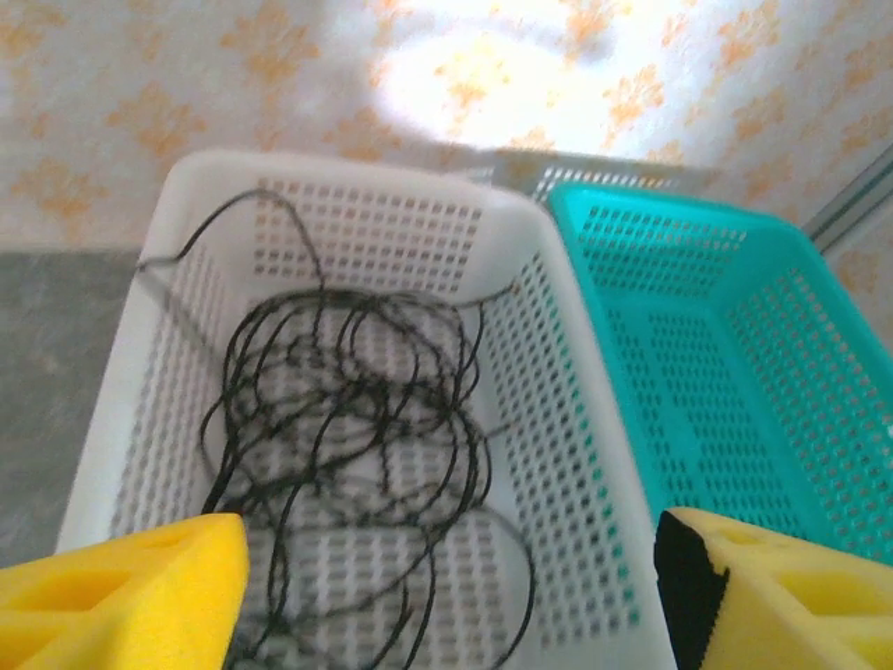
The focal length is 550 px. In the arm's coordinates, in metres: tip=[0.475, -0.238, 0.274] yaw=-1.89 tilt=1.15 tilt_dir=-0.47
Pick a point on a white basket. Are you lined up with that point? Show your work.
White basket: pixel (388, 229)
Spot straight below the gripper: below the picture
Error right in the picture ≈ 0.012 m
Error up in the picture ≈ 0.288 m
Picture right, in the arm's axes = (cos(yaw), sin(yaw)) = (cos(-1.89), sin(-1.89)) = (-0.314, -0.949)
Picture up, in the arm's axes = (-sin(yaw), cos(yaw)) = (0.949, -0.314)
Move = error right × picture right + error up × picture up = 0.012 × (-0.314, -0.949) + 0.288 × (0.949, -0.314) = (0.270, -0.102) m
Target = tip + move = (0.475, -0.238) + (0.270, -0.102) = (0.745, -0.340) m
Distance to move = √(0.270² + (-0.102)²) = 0.289 m
Lined up (within 0.02 m)? 0.289 ≥ 0.02, so no
